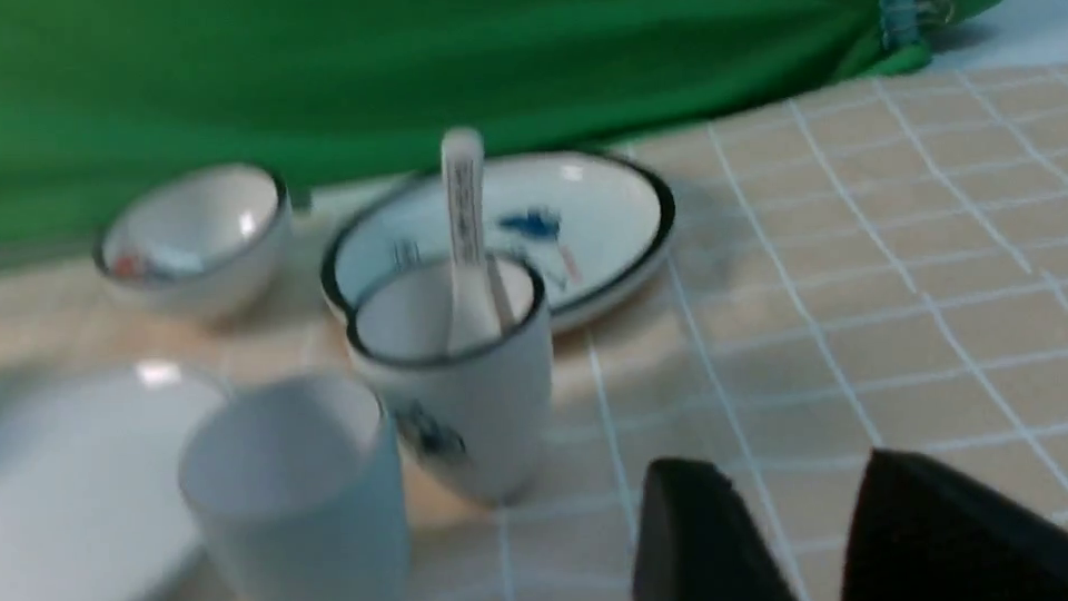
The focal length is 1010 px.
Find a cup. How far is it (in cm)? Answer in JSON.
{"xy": [292, 481], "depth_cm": 37.2}
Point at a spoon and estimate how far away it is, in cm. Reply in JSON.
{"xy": [480, 319], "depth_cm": 40.7}
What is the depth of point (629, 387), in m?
0.44
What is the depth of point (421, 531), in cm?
39.6
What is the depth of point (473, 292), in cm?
40.7
